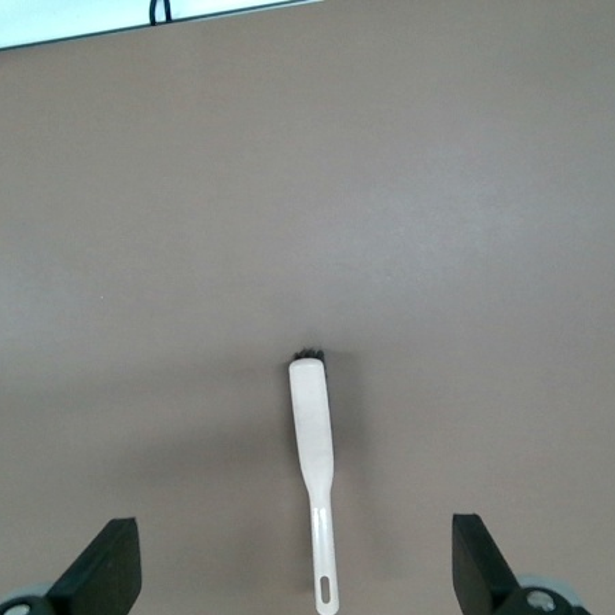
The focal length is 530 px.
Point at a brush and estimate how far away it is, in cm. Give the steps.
Position in the image: (310, 461)
Edge pixels: (305, 357), (333, 614)
Size in the image = sqrt((333 - 305)**2 + (614 - 357)**2) = 259 px
Physical size ~ 28.0 cm
Distance = focal length * physical size / size in the image = 530 * 28.0 / 259 = 57.3 cm
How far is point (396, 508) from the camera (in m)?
0.64
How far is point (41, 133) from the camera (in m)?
0.61
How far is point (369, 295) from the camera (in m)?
0.61
